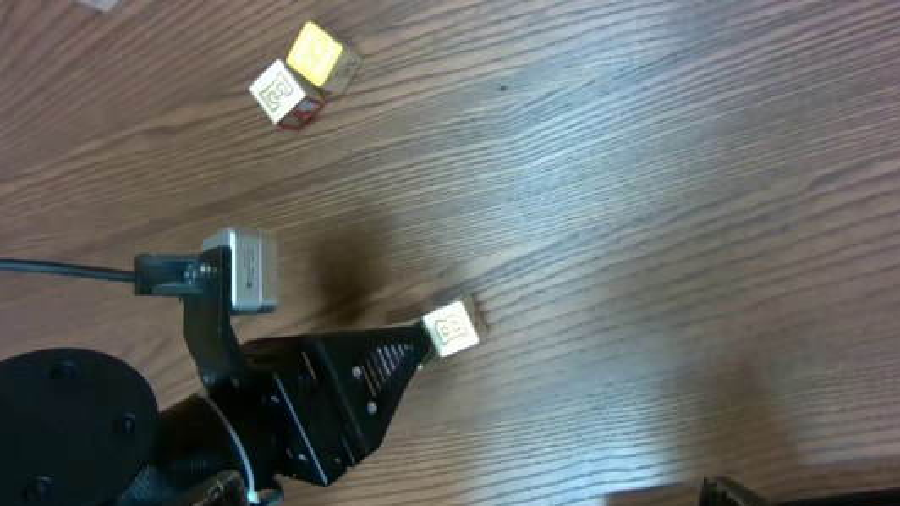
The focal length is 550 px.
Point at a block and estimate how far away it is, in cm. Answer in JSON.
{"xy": [291, 100], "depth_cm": 35.4}
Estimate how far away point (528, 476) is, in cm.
40.0
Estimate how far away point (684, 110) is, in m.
0.330
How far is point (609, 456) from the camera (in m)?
0.383
